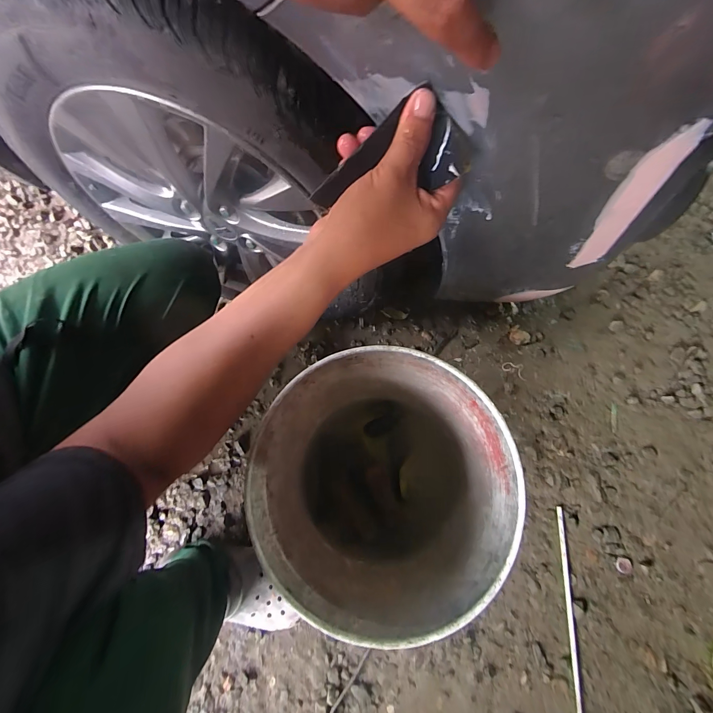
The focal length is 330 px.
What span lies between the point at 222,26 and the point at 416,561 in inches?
24.48

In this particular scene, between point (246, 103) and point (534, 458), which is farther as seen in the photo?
point (534, 458)

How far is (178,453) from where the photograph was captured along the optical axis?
0.280 meters

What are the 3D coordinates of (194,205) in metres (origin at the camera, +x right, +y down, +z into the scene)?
(-0.234, -0.218, 0.479)

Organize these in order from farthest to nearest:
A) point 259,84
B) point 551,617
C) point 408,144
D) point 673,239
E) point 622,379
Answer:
1. point 673,239
2. point 622,379
3. point 551,617
4. point 259,84
5. point 408,144

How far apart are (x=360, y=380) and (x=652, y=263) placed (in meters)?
0.768

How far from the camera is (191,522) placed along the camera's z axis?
635 mm

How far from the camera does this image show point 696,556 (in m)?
0.597

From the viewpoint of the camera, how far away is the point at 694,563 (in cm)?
59.5

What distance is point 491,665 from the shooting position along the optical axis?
1.822ft

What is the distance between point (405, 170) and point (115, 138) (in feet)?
1.210

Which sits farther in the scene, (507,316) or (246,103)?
(507,316)

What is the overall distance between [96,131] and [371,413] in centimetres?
52.4

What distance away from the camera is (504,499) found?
369 millimetres

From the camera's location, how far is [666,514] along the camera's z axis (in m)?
0.618

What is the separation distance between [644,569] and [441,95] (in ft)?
2.664

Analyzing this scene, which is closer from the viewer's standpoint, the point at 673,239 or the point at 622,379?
the point at 622,379

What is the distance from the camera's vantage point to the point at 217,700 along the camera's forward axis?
568 millimetres

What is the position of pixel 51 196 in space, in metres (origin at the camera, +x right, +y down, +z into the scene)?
(-0.772, -0.406, 0.838)

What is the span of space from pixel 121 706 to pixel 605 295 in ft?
3.229

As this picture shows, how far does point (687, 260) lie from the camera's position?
769 millimetres

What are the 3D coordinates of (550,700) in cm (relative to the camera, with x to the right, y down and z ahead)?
(32.1, 56.9, 54.8)

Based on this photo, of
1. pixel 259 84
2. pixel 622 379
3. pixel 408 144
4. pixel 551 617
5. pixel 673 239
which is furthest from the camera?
pixel 673 239
